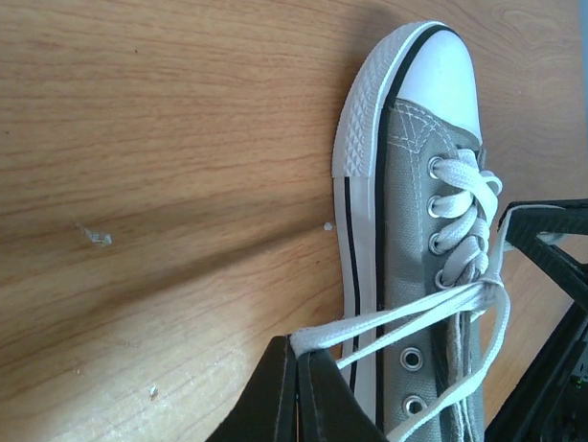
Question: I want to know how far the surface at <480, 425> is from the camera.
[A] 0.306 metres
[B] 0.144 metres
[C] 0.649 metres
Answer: [B]

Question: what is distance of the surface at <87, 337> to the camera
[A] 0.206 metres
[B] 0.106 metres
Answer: [B]

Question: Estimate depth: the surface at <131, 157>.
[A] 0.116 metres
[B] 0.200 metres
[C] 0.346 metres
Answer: [A]

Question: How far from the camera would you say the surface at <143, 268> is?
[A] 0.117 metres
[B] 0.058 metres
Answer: [A]

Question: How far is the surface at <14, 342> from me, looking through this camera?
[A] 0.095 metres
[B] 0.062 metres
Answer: [A]

